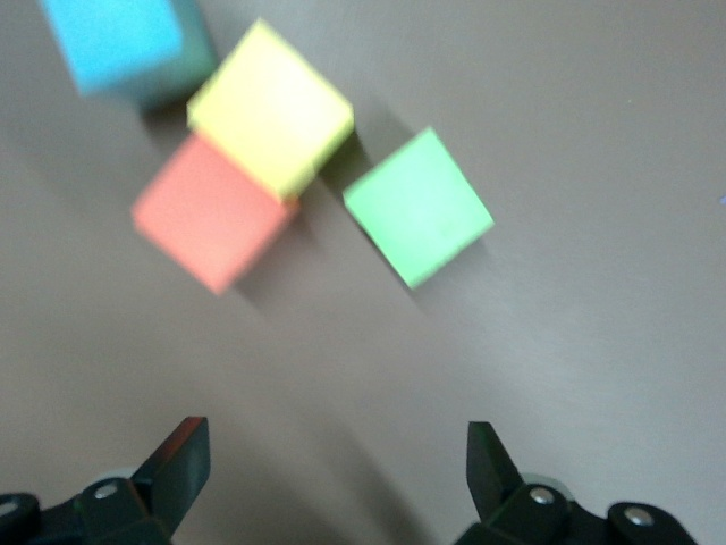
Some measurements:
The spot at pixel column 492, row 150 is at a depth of 28.7 cm.
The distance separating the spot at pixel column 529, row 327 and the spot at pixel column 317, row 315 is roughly 15.1 cm.
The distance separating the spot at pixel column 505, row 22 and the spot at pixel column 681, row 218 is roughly 17.7 cm.
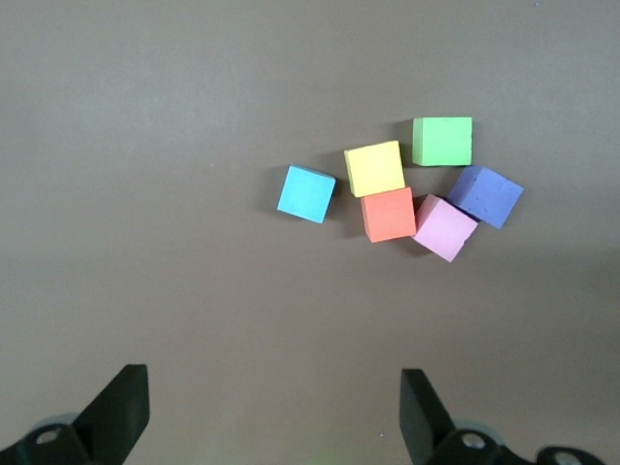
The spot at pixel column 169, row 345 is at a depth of 65.6 cm.
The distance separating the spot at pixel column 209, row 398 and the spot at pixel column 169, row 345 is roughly 10.5 cm.
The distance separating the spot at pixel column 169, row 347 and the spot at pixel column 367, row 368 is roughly 30.4 cm.
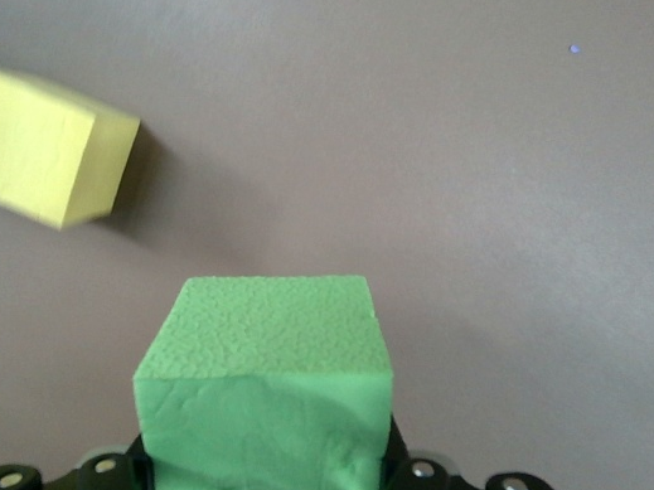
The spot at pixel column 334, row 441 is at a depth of 11.5 cm.
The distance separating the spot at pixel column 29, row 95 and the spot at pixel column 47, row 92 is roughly 2.0 cm.
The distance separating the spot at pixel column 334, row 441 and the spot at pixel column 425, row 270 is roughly 20.3 cm.
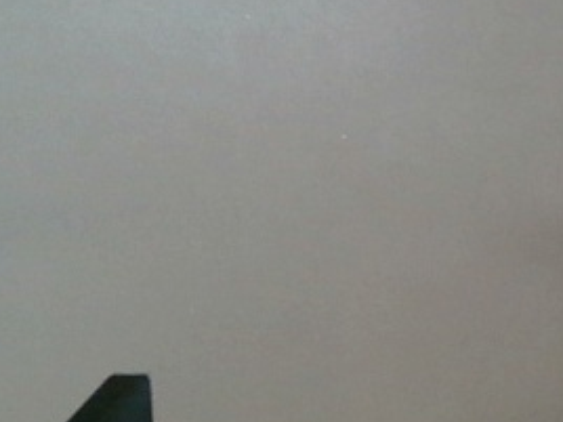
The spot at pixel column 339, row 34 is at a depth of 60.7 cm.
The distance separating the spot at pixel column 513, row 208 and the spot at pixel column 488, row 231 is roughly 2.6 cm.
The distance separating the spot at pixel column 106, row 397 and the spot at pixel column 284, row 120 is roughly 49.1 cm.
